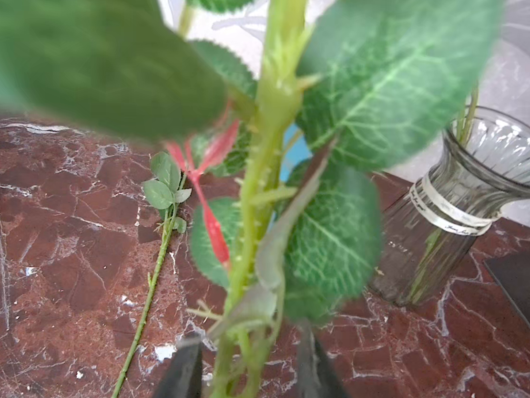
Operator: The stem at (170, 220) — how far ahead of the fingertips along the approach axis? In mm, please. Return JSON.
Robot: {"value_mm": 276}
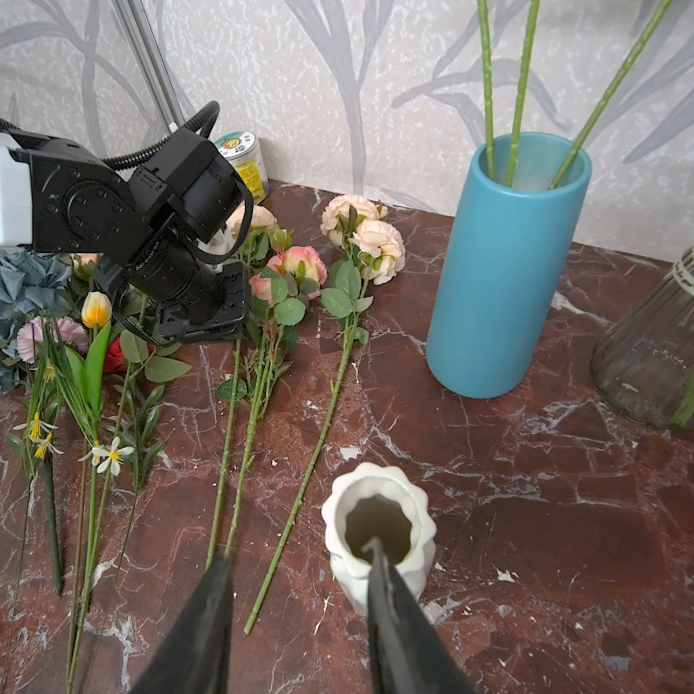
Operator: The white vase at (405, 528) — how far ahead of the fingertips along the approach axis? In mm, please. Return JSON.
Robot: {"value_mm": 78}
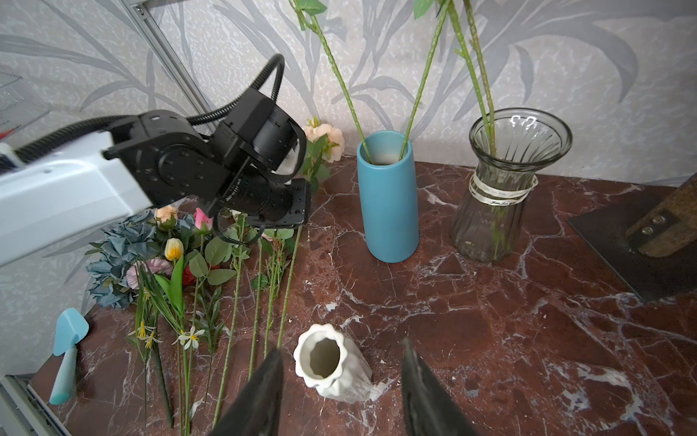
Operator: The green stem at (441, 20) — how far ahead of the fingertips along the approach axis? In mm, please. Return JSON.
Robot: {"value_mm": 244}
